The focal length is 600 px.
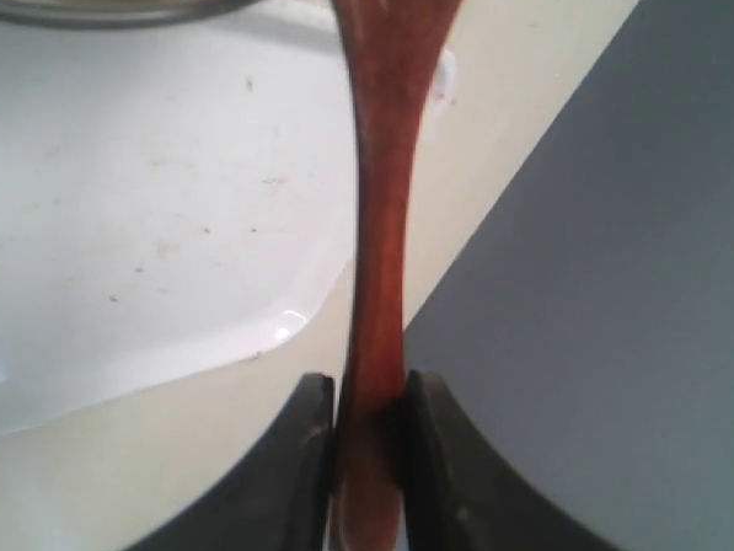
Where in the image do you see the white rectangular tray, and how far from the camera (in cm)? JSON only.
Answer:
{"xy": [129, 230], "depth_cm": 21.5}

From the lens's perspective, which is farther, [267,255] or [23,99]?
[267,255]

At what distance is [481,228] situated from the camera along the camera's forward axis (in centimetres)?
44.6

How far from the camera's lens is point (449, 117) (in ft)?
0.996

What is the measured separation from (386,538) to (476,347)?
0.383 meters

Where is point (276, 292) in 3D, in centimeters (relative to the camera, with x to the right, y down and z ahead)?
(-4.8, 0.9, 31.9)

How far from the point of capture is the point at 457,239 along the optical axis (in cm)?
43.7

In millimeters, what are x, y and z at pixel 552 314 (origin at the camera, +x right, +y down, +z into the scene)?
(136, 28, 444)

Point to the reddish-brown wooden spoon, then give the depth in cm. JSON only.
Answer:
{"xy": [379, 230], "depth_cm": 9.2}

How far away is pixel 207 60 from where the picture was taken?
0.605 feet

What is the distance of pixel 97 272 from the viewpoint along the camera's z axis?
221 millimetres

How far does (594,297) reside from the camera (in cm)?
42.6

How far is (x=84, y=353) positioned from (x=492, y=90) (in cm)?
22.9

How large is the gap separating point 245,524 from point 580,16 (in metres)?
0.322

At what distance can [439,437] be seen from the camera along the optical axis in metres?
0.091

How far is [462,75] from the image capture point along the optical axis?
284 mm

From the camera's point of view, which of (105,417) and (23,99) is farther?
(105,417)

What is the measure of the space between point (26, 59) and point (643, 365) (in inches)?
15.86
